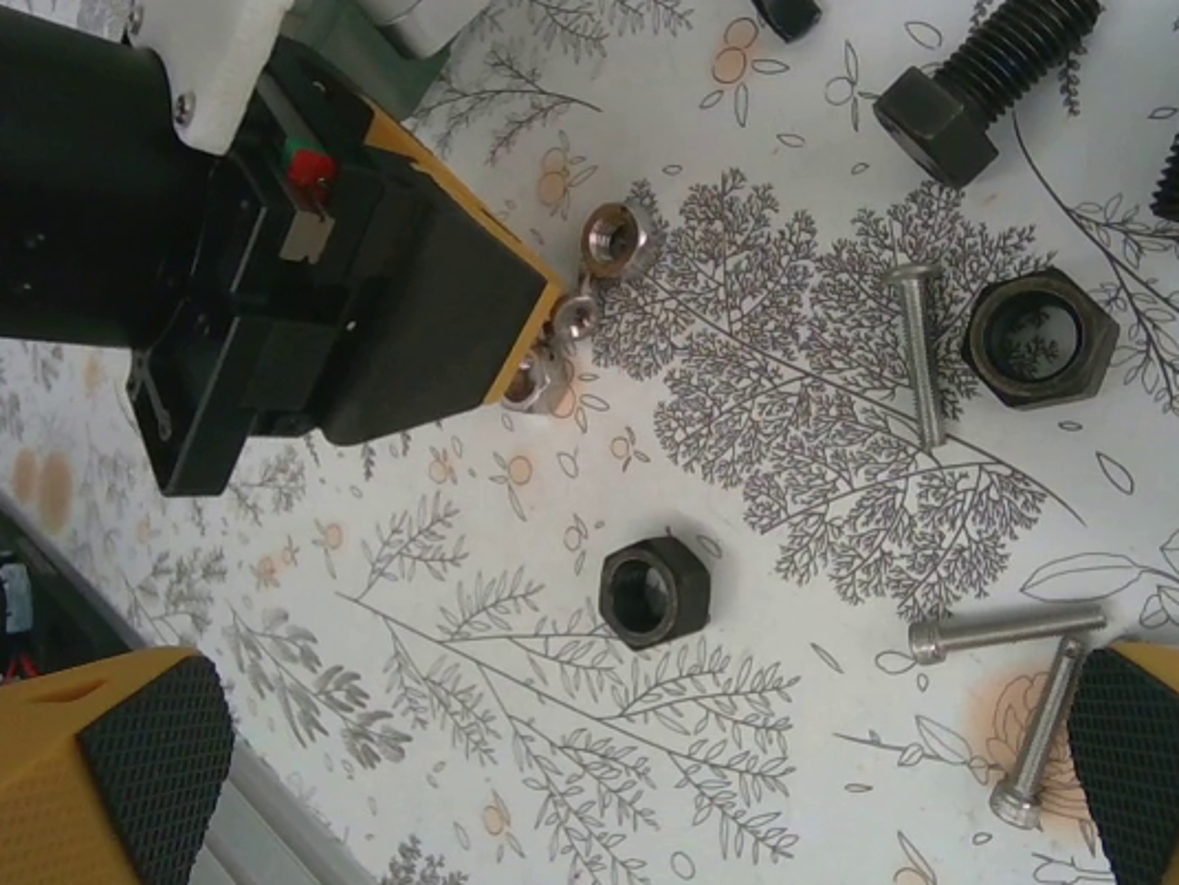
Query: Is the width of the dark hex nut at pixel (660, 608) above 1.5 cm?
(A) Yes
(B) No
Result: (A) Yes
Query: Which is the more distant of the dark hex nut at pixel (660, 608) and the slim silver screw at pixel (911, 278)?
(A) the dark hex nut
(B) the slim silver screw
Result: (A) the dark hex nut
